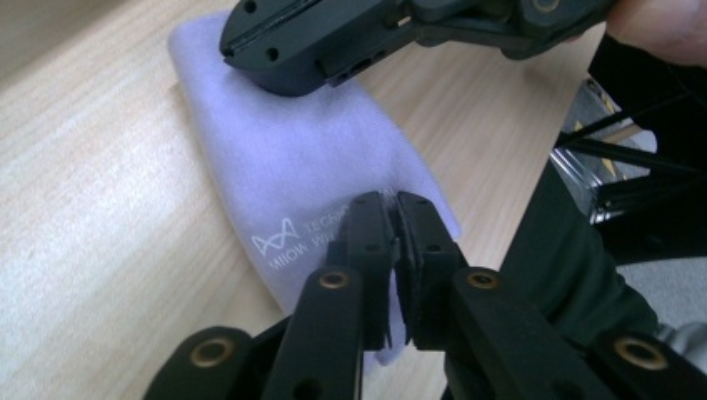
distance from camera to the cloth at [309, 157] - 8.7 centimeters
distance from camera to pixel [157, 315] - 9.6 centimeters
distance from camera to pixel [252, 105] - 8.3 centimeters
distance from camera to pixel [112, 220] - 9.6 centimeters
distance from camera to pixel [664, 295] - 113.2 centimeters
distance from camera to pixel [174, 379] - 4.9 centimeters
